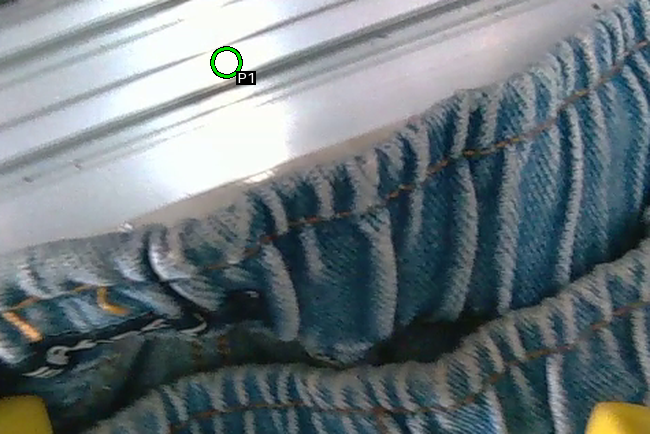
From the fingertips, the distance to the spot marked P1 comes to 10.3 cm.
